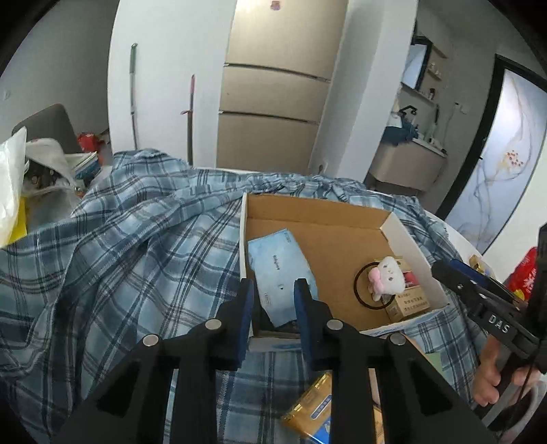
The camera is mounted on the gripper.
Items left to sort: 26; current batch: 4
Depth-wise, which is further back, the spot at (295, 406) or the cardboard box @ (409, 248)? Return JSON.
Answer: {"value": "cardboard box @ (409, 248)"}
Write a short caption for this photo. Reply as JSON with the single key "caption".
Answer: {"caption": "An open box of small items on a blue-grey patterned cloth"}
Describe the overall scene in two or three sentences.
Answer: An open box with a brown inside sits on a blue-grey patterned cloth, holding a few small items. Black gripper parts reach in from the bottom of the view. Behind the cloth are white panels, a gold appliance and some shelves.
Compute the depth of the spot at (445, 188) in camera coordinates. Answer in mm. Roughly is fine. Return JSON.
Answer: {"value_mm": 1481}
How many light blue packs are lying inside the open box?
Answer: One pack
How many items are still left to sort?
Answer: 26 items
